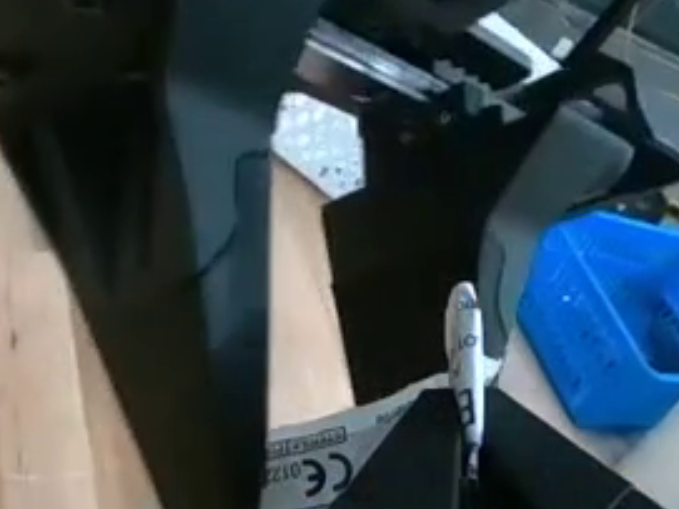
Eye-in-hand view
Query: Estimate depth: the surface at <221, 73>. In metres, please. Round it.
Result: about 0.10 metres
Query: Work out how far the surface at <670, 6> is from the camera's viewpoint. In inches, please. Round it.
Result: about 182 inches
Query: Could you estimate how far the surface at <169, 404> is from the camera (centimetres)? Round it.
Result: about 10 centimetres
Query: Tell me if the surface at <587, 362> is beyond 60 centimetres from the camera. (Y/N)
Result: N
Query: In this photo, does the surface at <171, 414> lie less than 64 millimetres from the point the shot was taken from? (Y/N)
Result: N
